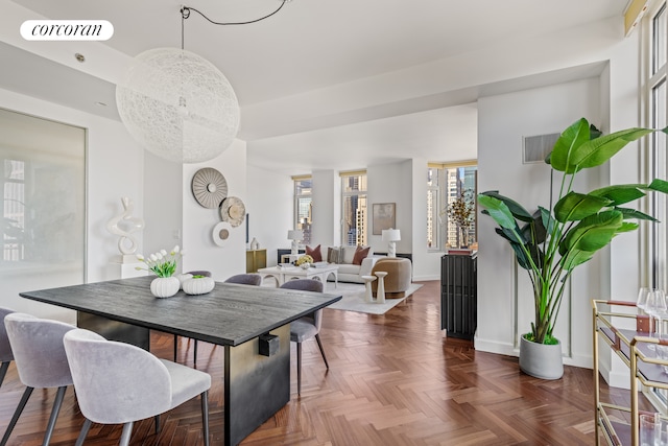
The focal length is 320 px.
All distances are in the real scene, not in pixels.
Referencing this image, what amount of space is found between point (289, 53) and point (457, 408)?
340 centimetres

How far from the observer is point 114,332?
107 inches

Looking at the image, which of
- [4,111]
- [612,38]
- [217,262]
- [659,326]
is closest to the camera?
[659,326]

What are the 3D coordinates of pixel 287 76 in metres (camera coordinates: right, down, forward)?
(-0.53, -1.67, 3.63)

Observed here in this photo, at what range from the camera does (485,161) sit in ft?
10.9

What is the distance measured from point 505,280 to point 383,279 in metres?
2.75

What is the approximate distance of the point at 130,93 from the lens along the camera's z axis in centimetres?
202

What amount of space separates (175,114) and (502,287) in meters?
3.30

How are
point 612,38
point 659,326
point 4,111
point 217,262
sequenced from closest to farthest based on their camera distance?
point 659,326 → point 612,38 → point 4,111 → point 217,262

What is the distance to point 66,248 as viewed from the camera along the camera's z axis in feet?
12.6

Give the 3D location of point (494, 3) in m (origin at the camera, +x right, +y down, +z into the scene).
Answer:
(1.24, -1.69, 2.45)

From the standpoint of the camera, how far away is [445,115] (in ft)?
15.7

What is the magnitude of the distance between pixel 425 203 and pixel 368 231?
1.66 metres

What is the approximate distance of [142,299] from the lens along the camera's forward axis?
2332mm

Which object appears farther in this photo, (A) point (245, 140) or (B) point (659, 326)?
(A) point (245, 140)

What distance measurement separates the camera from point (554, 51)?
279cm

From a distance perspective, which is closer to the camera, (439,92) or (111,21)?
(111,21)

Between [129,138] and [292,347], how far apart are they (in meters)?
3.71

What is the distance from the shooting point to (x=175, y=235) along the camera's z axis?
4430 mm

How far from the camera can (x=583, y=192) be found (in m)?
2.96

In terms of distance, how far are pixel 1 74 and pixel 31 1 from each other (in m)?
1.07

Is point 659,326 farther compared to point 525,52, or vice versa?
point 525,52

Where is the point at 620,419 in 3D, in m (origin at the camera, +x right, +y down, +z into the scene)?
(1.96, 1.34, 2.17)
